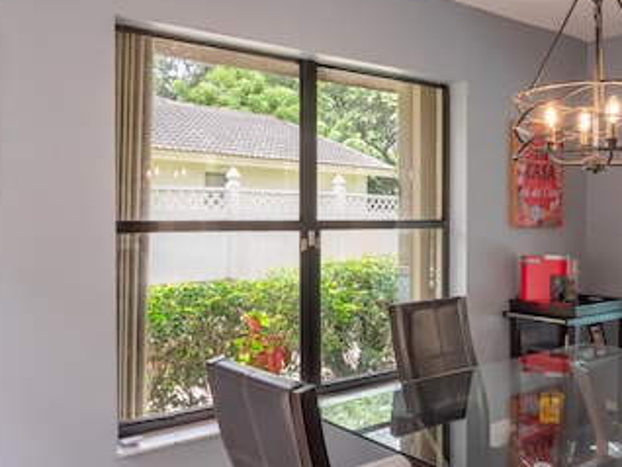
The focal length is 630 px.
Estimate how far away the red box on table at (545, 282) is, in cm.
358.2
